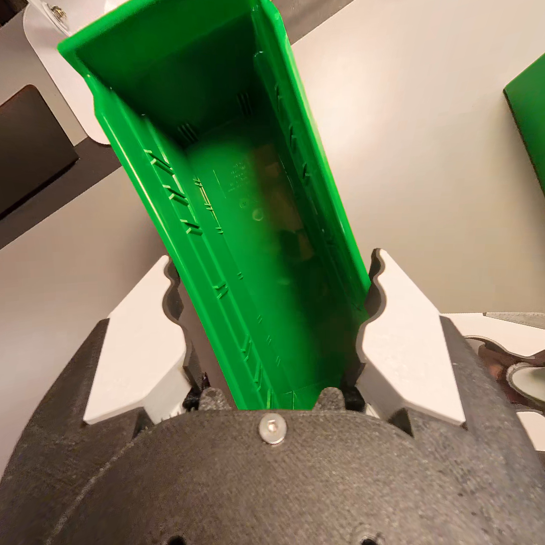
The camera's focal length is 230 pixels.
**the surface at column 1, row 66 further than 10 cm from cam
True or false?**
True

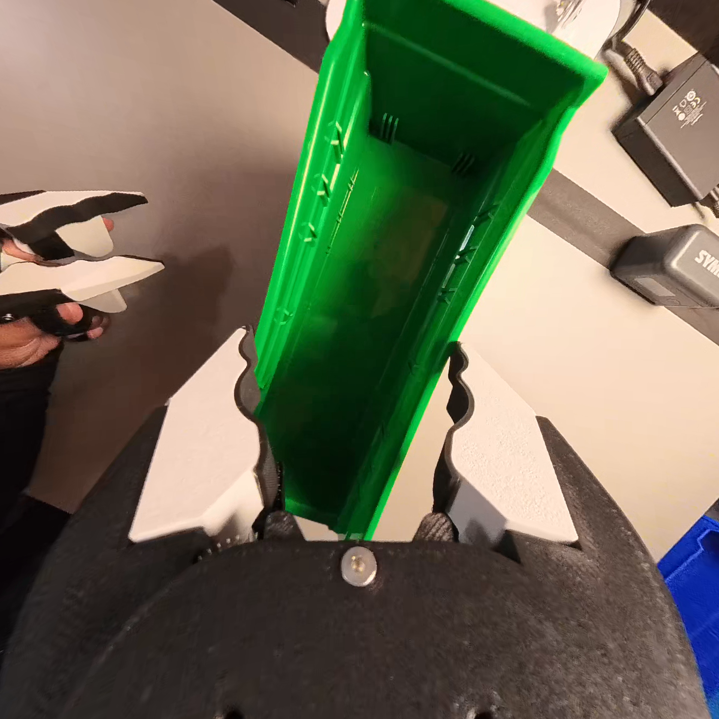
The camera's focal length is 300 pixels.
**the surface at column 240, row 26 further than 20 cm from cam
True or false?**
True

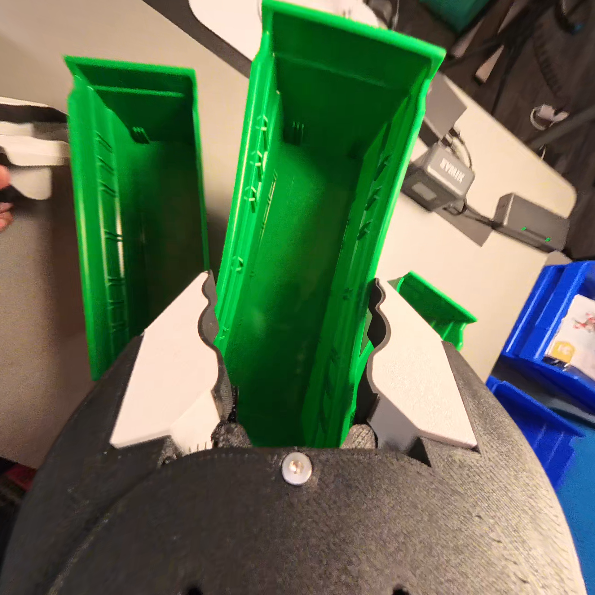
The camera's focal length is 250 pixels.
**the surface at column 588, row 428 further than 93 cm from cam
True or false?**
False

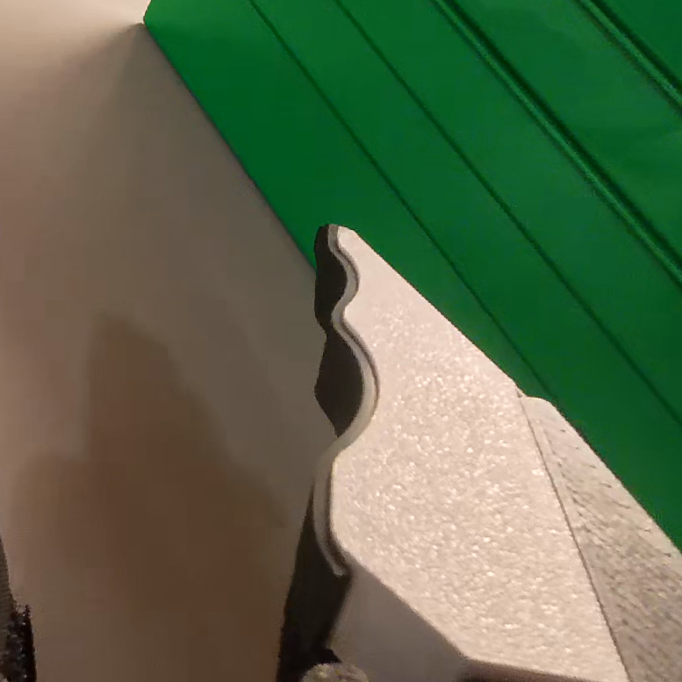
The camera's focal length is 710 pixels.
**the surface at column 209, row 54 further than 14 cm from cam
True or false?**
True

